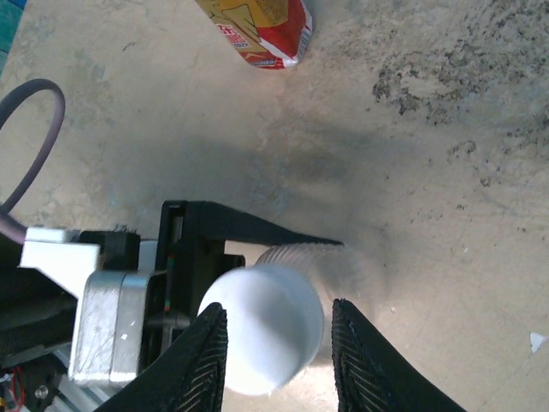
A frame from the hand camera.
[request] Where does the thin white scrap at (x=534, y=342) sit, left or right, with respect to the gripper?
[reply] Right
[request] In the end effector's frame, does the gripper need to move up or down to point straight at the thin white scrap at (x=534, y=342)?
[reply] Down
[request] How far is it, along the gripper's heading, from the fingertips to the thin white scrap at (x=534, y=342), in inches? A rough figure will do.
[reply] 4 in
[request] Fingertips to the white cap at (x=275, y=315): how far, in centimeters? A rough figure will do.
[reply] 1 cm
